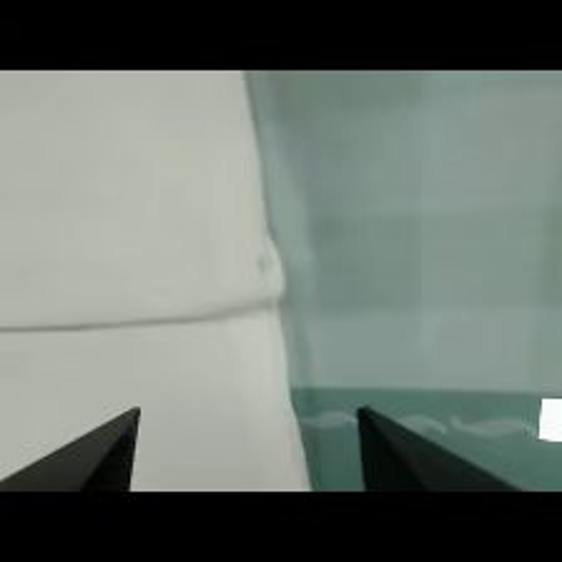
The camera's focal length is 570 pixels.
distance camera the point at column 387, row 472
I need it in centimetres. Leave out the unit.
16.8
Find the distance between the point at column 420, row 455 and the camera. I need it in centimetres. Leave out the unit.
15.3
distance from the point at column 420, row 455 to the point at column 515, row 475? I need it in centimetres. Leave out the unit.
14.1
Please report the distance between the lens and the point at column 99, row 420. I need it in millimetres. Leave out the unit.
334
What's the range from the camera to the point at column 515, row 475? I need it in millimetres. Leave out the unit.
264
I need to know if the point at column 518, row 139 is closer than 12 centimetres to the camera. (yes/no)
no
